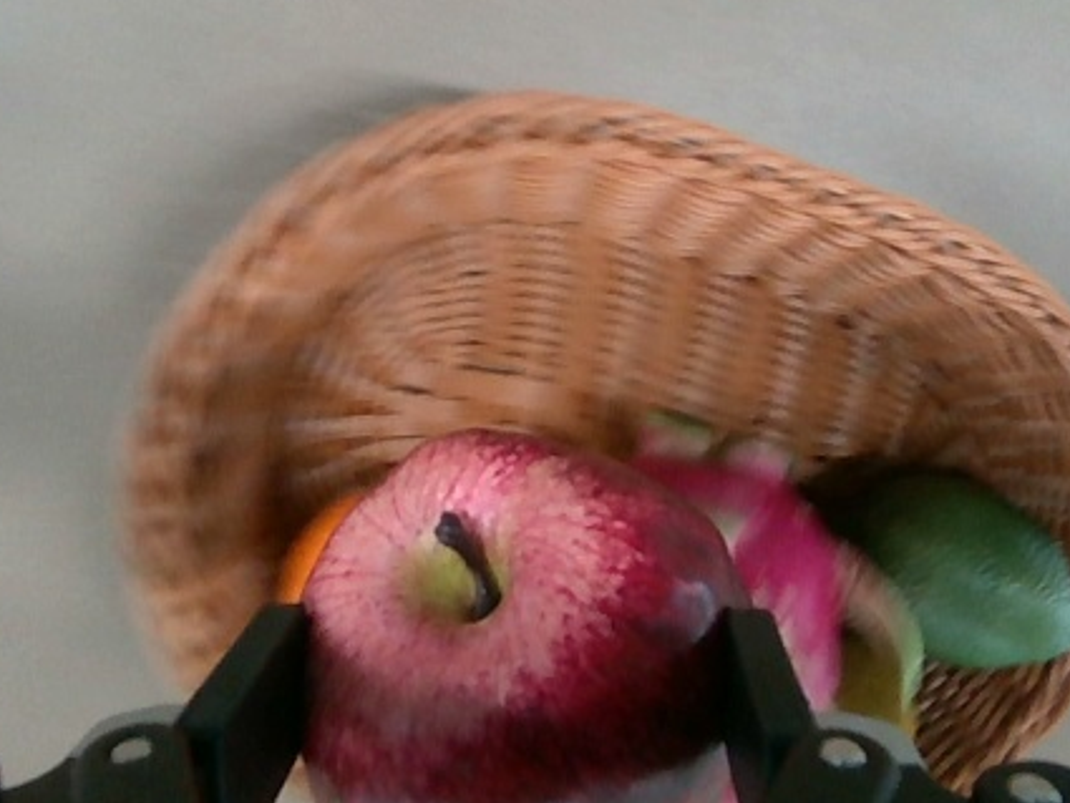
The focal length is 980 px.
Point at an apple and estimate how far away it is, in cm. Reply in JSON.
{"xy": [512, 743], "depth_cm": 13.0}
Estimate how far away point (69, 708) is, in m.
0.34
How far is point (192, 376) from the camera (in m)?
0.27
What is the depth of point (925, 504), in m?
0.35
